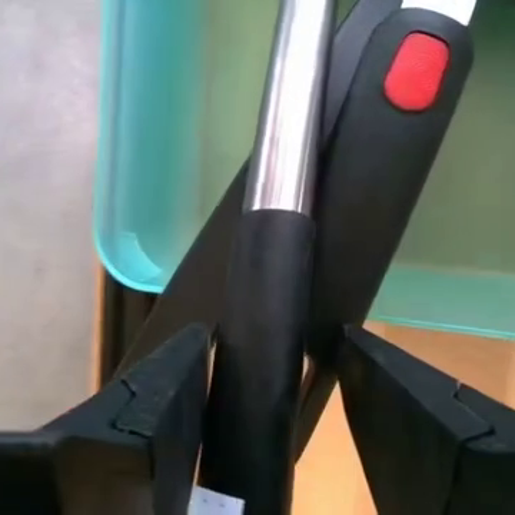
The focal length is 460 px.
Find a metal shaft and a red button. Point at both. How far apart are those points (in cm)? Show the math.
Metal shaft: at (289, 122), depth ≈ 9.6 cm
Red button: at (414, 70), depth ≈ 10.2 cm
Difference in the image plane ≈ 3.1 cm
Depth difference = 10.2 − 9.6 = 0.6 cm
Total distance = √(difference in the image plane² + depth difference²) = √(3.1² + 0.6²) = 3.2 cm
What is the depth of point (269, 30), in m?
0.184
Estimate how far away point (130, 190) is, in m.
0.164
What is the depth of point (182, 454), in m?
0.076
